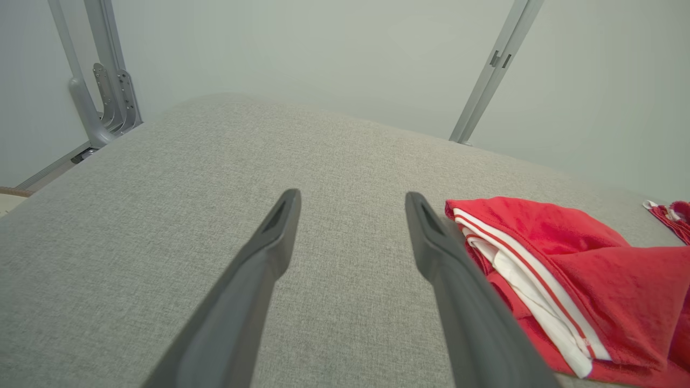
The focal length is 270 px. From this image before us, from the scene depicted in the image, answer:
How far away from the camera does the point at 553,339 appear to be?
187 mm

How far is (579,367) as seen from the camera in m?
0.18

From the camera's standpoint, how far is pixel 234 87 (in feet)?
2.25

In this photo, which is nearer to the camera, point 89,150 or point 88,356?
point 88,356

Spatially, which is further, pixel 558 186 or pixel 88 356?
pixel 558 186

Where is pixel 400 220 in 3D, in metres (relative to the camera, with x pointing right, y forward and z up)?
(0.057, 0.263, -0.035)

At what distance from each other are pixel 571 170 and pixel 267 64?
96.4 cm

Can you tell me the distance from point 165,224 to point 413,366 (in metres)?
0.22

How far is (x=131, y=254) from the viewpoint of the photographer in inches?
7.35

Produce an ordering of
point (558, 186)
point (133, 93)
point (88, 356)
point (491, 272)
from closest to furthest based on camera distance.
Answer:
point (88, 356) → point (491, 272) → point (558, 186) → point (133, 93)

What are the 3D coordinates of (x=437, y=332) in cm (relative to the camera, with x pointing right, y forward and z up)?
(6.8, 18.9, -10.8)

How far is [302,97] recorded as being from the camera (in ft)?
2.30

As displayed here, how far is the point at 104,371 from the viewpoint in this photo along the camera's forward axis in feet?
0.45

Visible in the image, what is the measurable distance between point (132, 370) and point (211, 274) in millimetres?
67

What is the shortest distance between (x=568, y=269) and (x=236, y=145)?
34.6cm

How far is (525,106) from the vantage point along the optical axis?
70.7 centimetres

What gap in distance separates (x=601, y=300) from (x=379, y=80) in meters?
0.61

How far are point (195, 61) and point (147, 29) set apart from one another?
12.1cm

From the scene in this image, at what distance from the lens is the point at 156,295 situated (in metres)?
0.17

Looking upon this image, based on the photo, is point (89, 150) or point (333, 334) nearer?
point (333, 334)

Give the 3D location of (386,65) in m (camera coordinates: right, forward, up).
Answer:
(0.106, 0.650, 0.300)

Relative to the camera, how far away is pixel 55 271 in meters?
0.17

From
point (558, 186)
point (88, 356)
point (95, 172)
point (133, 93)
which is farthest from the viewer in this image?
point (133, 93)
